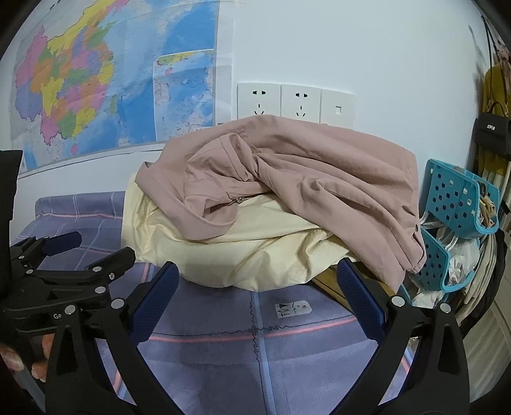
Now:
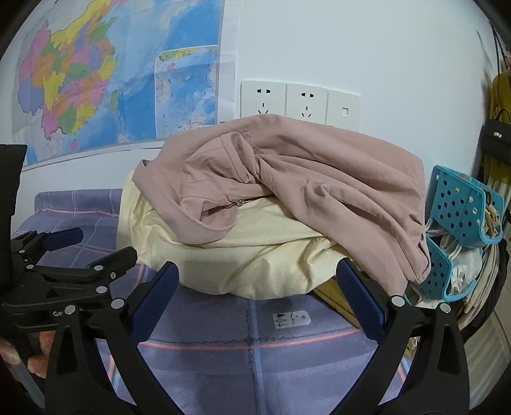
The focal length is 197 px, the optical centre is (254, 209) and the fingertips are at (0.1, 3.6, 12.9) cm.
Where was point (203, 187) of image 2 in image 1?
[204, 186]
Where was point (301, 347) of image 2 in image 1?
[304, 335]
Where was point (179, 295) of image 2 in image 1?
[184, 291]
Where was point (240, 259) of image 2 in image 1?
[243, 253]
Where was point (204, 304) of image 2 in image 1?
[208, 297]
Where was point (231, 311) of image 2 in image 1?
[235, 303]
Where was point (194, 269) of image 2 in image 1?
[199, 264]
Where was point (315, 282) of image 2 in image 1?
[313, 272]
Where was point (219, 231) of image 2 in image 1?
[222, 226]
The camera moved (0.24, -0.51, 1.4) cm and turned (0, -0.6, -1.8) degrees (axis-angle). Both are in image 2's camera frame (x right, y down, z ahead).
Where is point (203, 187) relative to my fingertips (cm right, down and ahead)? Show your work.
Match in image 1: (204, 186)
Lens distortion: small
With the camera's turn undone = (204, 186) rotated by (0, 0.6, 1.8) degrees = (207, 185)
Parallax in x = 207 − 203 = 4 px, too small to triangulate
Depth by eye ≈ 25.2 cm
Right of the camera ≈ -6.8 cm
Down from the camera ≈ -2.9 cm
From the fingertips = (right, down, depth) − fingertips = (-6.8, -2.9, 25.2) − (0.1, 3.6, 12.9) = (-6.9, -6.5, 12.3) cm
If I closed now, would that point be between the fingertips? no
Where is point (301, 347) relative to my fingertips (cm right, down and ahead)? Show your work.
Match in image 1: (304, 335)
Lens distortion: too large to triangulate
Depth by eye ≈ 17.5 cm
Right of the camera ≈ 5.2 cm
Down from the camera ≈ 15.5 cm
From the fingertips = (right, down, depth) − fingertips = (5.2, 15.5, 17.5) − (0.1, 3.6, 12.9) = (5.1, 11.9, 4.6) cm
If I closed now, would that point be between the fingertips? no
